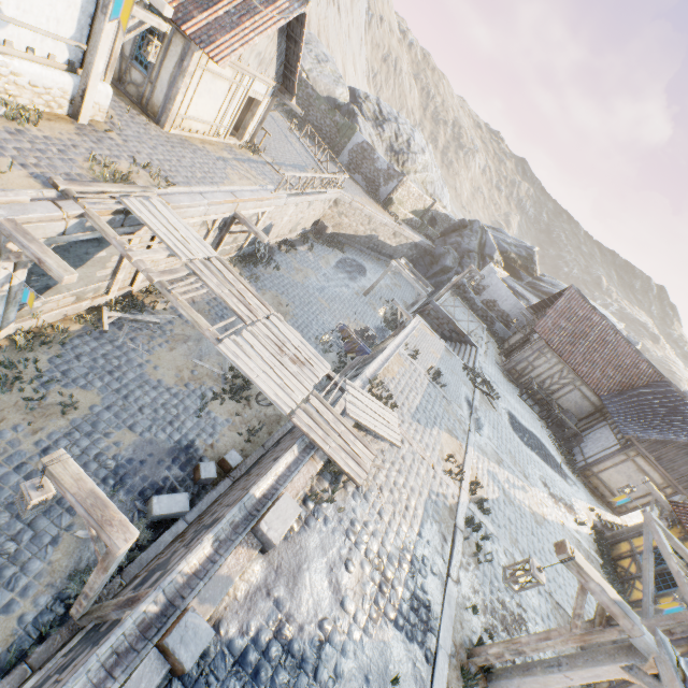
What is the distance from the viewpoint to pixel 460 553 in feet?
26.2

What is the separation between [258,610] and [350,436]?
3714 mm

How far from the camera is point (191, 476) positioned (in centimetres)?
855

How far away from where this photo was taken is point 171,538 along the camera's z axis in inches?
280

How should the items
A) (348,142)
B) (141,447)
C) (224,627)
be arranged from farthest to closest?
(348,142) > (141,447) > (224,627)

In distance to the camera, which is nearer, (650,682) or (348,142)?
(650,682)

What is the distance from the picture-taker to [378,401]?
9680 millimetres

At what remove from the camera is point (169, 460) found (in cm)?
845

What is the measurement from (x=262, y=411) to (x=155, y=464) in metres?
3.71

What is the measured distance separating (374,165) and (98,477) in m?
30.7

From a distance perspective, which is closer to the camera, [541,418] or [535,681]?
[535,681]

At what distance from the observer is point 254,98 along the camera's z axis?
16219 mm

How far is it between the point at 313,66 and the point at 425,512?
37.1 meters

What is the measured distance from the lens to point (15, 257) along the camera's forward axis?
6.05 meters

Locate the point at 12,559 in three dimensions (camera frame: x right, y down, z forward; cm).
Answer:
(-558, 363, 579)

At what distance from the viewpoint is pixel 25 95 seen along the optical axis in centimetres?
805

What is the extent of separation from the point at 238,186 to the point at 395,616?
13.8 metres

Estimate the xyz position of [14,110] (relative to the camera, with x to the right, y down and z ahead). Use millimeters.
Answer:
(-7524, -5339, 7855)

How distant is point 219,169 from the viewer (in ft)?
43.6

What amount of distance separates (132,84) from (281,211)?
23.1 feet

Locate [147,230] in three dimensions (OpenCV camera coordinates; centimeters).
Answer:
(-535, -309, 938)

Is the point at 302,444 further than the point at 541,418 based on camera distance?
No

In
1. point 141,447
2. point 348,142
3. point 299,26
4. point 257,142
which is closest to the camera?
point 141,447
